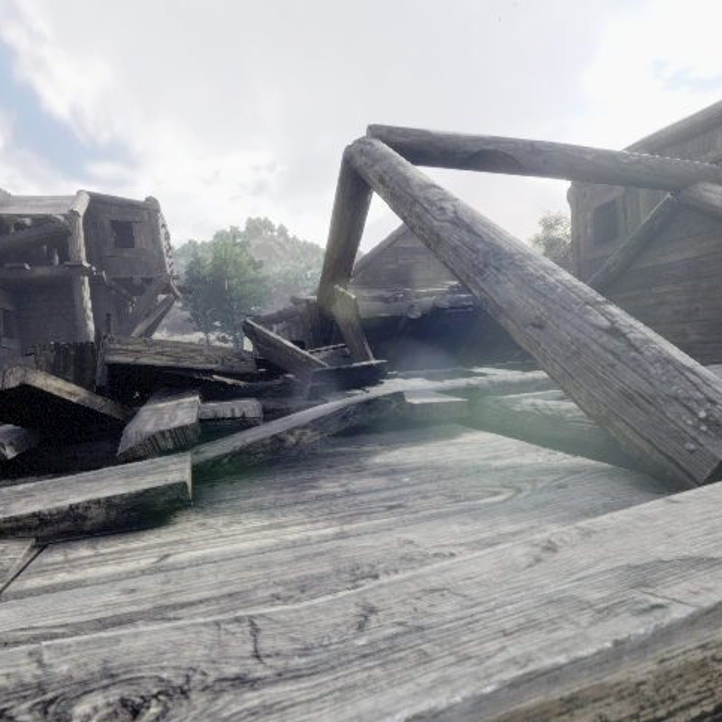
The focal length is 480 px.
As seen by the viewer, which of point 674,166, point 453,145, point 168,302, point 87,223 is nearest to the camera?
point 453,145

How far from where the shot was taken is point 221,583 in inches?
48.0

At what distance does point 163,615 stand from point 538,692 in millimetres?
786

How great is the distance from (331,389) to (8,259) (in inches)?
690

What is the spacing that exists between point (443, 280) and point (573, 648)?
832 inches

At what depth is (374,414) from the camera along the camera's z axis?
8.74 feet

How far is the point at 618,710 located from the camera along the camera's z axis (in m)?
0.74

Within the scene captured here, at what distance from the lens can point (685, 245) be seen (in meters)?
6.57

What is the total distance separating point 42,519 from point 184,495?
1.43 feet

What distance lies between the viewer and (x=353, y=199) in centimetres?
604

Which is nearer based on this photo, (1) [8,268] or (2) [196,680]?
(2) [196,680]

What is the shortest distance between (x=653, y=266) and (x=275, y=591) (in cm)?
785

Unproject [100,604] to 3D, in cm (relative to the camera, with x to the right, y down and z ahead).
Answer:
(-60, 56, 117)

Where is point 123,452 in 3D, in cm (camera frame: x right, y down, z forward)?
(-115, 43, 241)

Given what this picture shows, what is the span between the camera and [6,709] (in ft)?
2.47

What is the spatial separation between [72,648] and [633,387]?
1784mm

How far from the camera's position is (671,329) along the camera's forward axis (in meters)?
6.82

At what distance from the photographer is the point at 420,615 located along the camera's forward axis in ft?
2.93

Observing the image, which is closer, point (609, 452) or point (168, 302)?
point (609, 452)

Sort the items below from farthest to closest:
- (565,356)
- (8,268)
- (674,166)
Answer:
1. (8,268)
2. (674,166)
3. (565,356)

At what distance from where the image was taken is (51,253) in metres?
20.8

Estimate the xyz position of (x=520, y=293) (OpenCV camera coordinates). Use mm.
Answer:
(823, -350, 2398)

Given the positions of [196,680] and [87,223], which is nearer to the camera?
[196,680]
